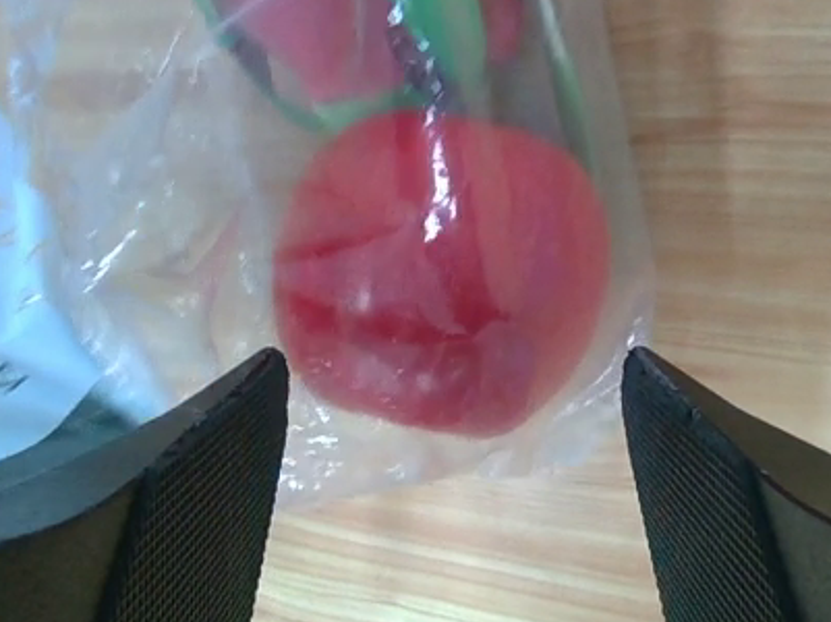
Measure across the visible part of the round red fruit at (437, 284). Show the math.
Real size ≈ 7.1 cm
Opposite edges: (406, 425), (473, 122)
Apparent size = √((473 - 406)² + (425 - 122)²) = 310 px
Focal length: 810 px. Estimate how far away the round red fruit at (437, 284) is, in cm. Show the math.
Depth = focal length · real size / apparent size = 810 · 7.1 / 310 = 18.6 cm
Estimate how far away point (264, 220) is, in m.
0.27
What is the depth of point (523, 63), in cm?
21.8
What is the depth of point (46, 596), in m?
0.07
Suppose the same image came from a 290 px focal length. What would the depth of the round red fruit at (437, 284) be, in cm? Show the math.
Depth = focal length · real size / apparent size = 290 · 7.1 / 310 = 6.6 cm
